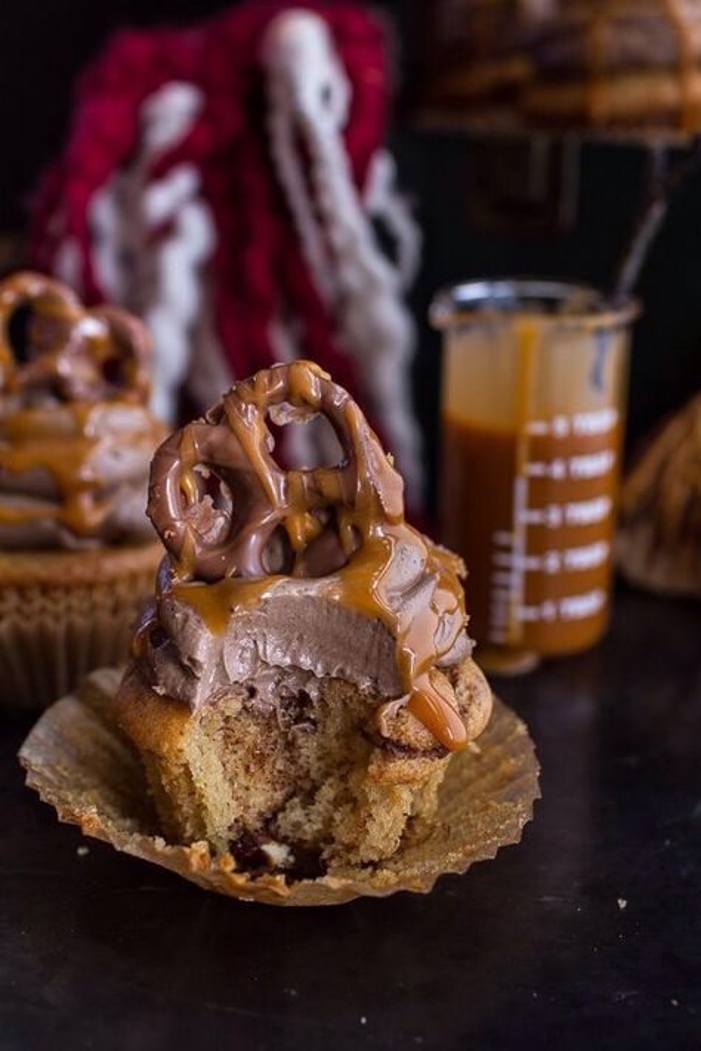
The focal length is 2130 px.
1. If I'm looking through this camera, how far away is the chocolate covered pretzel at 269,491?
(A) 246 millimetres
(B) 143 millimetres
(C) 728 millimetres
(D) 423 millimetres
D
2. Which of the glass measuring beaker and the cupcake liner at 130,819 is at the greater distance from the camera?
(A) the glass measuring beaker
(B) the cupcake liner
A
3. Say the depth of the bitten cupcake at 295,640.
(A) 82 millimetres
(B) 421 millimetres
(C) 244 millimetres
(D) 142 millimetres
B
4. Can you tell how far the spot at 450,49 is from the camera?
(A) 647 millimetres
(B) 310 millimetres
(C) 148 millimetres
A
